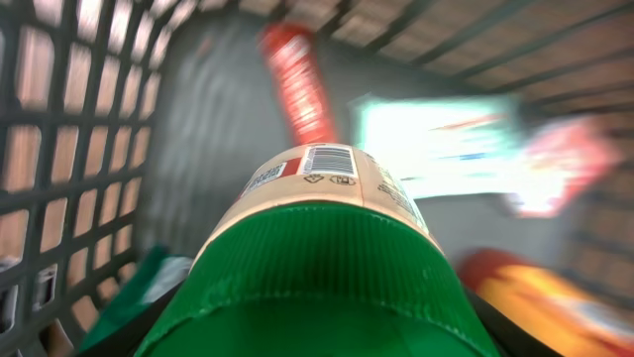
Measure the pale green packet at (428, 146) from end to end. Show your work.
Physical size ≈ 13.0 cm
Edges: (358, 146), (519, 146)
Size in pixels = 519 - 358 = 161 px
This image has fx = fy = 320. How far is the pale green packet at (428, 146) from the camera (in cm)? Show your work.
Distance from the camera = focal length * physical size / size in pixels = 320 * 13.0 / 161 = 25.8 cm
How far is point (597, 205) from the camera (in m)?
0.266
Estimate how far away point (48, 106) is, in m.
0.131
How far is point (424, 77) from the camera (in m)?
0.253
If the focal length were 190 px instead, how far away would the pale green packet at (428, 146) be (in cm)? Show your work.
Distance from the camera = focal length * physical size / size in pixels = 190 * 13.0 / 161 = 15.3 cm
